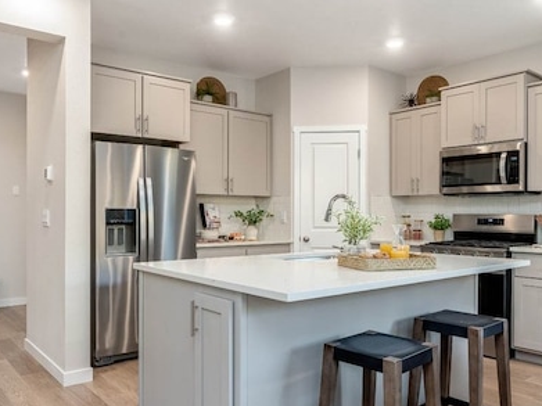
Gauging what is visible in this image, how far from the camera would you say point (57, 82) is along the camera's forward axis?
335cm

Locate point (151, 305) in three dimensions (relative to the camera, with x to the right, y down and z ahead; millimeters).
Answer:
(-614, 527, 2440)

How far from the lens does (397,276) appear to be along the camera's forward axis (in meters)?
2.14

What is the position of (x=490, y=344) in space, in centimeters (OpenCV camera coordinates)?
(177, 115, 392)

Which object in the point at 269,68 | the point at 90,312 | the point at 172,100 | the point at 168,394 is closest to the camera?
the point at 168,394

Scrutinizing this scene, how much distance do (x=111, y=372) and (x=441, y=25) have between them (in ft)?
12.3

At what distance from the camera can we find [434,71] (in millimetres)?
5156

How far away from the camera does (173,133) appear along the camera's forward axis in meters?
4.34

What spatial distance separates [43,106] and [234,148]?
1.97m

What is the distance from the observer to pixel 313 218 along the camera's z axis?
5.05m

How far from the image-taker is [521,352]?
12.9 feet

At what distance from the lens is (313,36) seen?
4.25 m

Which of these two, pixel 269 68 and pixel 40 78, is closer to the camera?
pixel 40 78

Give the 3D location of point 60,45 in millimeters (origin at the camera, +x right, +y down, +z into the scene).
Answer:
(-1459, -1091, 3318)

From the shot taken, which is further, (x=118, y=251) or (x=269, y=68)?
(x=269, y=68)

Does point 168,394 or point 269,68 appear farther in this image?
point 269,68

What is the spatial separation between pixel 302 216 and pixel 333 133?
0.92 m

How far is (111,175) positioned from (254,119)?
202cm

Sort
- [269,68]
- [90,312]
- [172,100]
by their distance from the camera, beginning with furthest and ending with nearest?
1. [269,68]
2. [172,100]
3. [90,312]

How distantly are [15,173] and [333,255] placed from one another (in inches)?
179

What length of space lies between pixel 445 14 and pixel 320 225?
2257 millimetres

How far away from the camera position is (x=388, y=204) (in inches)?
204

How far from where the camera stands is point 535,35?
4.17 metres
